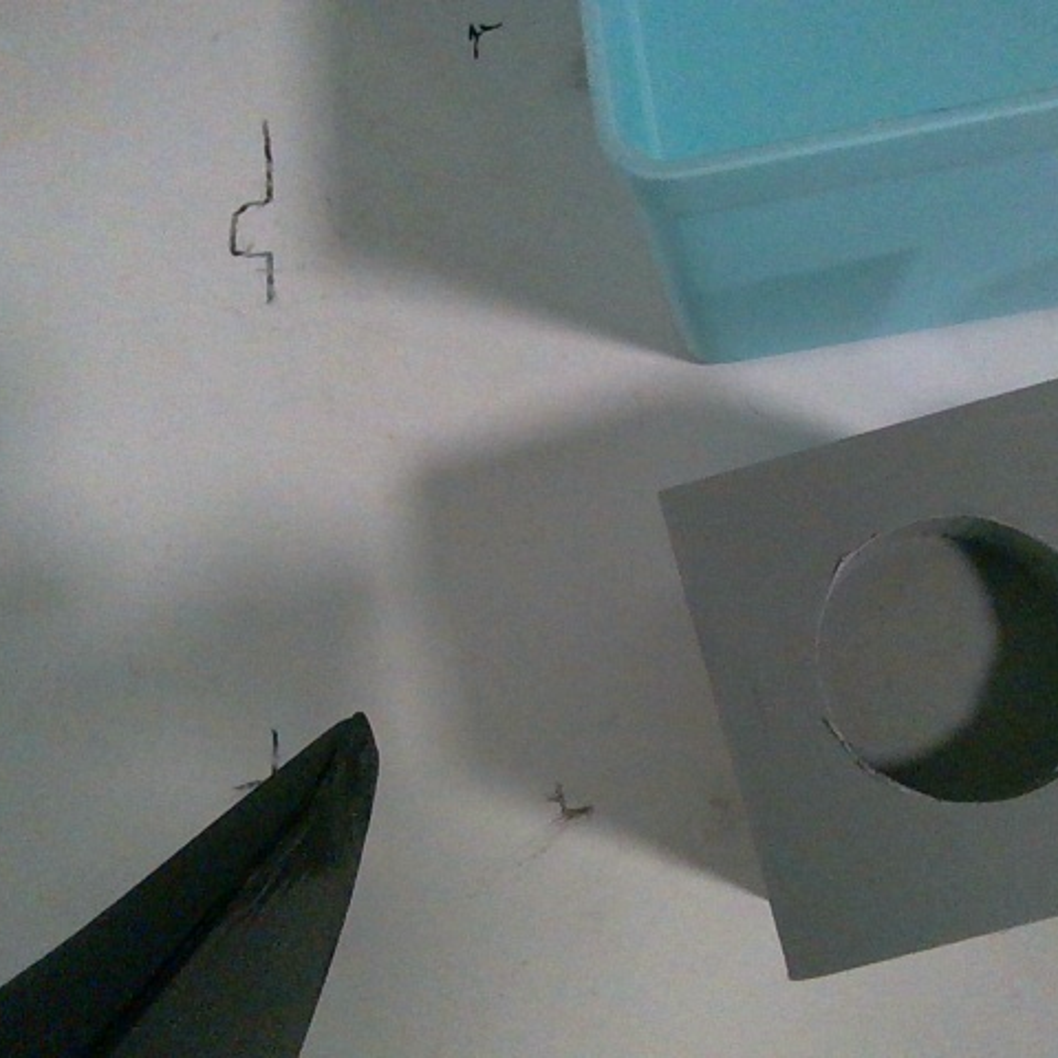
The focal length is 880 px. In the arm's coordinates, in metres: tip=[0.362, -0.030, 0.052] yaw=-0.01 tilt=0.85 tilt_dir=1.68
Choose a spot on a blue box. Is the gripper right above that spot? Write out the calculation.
Blue box: pixel (851, 170)
Spot straight below the gripper: (720, 765)
Offset right in the picture ~ 0.027 m
Offset up in the picture ~ 0.106 m
Picture right, in the arm's axes = (cos(yaw), sin(yaw)) = (cos(-0.01), sin(-0.01)) = (1.000, -0.010)
Picture up, in the arm's axes = (-sin(yaw), cos(yaw)) = (0.010, 1.000)
Move = offset right * picture right + offset up * picture up = 0.027 * (1.000, -0.010) + 0.106 * (0.010, 1.000) = (0.028, 0.106) m
Target = tip + move = (0.362, -0.030) + (0.028, 0.106) = (0.390, 0.076) m
Distance to move = sqrt(0.028**2 + 0.106**2) = 0.110 m
Lined up (within 0.02 m)? 0.110 >= 0.02, so no
